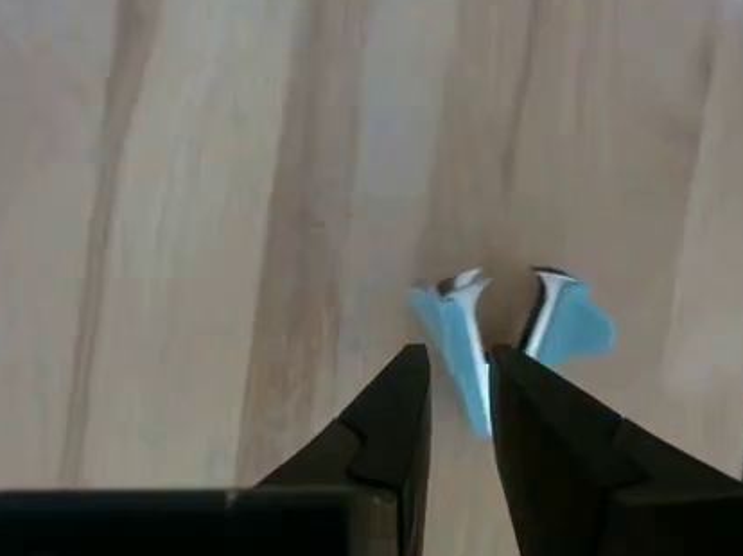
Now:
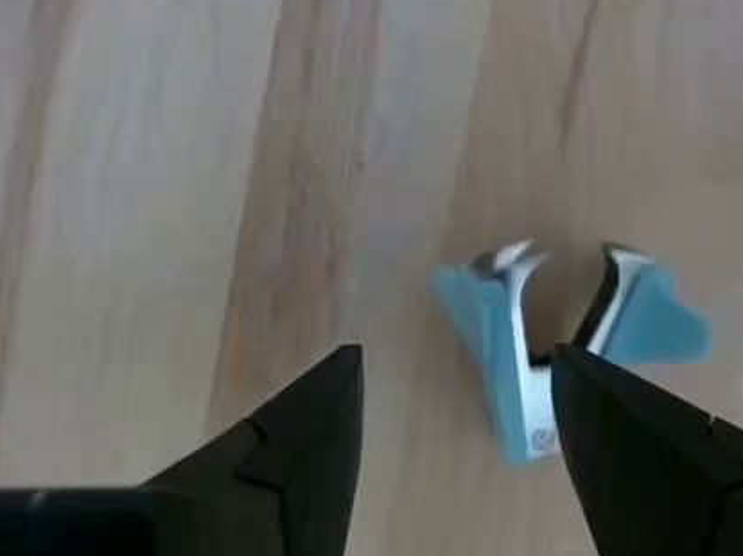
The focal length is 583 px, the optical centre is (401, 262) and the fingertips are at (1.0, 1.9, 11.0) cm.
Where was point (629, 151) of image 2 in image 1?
[556, 192]
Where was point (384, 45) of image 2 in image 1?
[364, 125]
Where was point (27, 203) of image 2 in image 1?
[103, 253]
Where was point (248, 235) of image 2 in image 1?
[268, 272]
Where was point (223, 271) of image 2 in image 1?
[250, 298]
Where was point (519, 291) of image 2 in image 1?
[473, 305]
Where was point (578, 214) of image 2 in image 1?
[519, 242]
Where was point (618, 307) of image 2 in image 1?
[549, 315]
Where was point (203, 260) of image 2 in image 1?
[235, 290]
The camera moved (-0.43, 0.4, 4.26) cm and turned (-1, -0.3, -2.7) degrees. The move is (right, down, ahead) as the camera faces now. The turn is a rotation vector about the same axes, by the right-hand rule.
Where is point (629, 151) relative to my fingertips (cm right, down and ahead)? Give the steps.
Match in image 1: (556, 192)
Lens distortion: small
Corrected for the turn = (556, 192) rotated by (1, 0.3, 2.7) degrees = (563, 189)
Disparity in x = 563 - 629 = -66 px
Pixels from centre = 563 - 401 = 162 px
Depth = (focal length * move right - pixels from centre * move ahead) / disparity = (583 * (-0.43) - 162 * 4.26) / (-66) = (-250.69 - 690.12) / (-66) = -940.81 / (-66) = 14.3 cm
Right of the camera = (x - centre x) * depth / focal length = (629 - 401) * 14.3 / 583 = 5.6 cm
Down from the camera = (y - centre y) * depth / focal length = (151 - 262) * 14.3 / 583 = -2.7 cm
From the fingertips = (right, down, depth) - fingertips = (5.6, -2.7, 14.3) - (1.0, 1.9, 11.0) = (4.6, -4.6, 3.3) cm
Between the fingers? no
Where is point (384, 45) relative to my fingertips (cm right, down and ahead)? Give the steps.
Match in image 1: (364, 125)
Lens distortion: small
Corrected for the turn = (364, 125) rotated by (1, 0.3, 2.7) degrees = (374, 113)
Disparity in y = 113 - 45 = 68 px
Pixels from centre = 113 - 262 = -149 px
Depth = (focal length * move down - pixels from centre * move ahead) / disparity = (583 * 0.4 - (-149) * 4.26) / 68 = (233.2 - (-634.74)) / 68 = 867.94 / 68 = 12.8 cm
Right of the camera = (x - centre x) * depth / focal length = (384 - 401) * 12.8 / 583 = -0.4 cm
Down from the camera = (y - centre y) * depth / focal length = (45 - 262) * 12.8 / 583 = -4.8 cm
From the fingertips = (right, down, depth) - fingertips = (-0.4, -4.8, 12.8) - (1.0, 1.9, 11.0) = (-1.4, -6.7, 1.8) cm
Between the fingers? no
